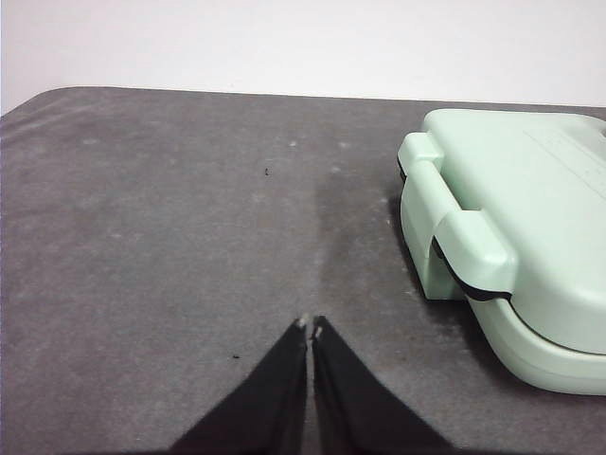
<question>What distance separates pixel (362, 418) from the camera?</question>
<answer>0.073 metres</answer>
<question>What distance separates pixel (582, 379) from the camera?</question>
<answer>0.206 metres</answer>
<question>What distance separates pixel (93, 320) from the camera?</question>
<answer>0.274 metres</answer>
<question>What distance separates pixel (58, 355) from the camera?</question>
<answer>0.250 metres</answer>
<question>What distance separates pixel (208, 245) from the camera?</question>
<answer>0.344 metres</answer>
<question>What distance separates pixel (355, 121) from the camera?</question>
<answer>0.599 metres</answer>
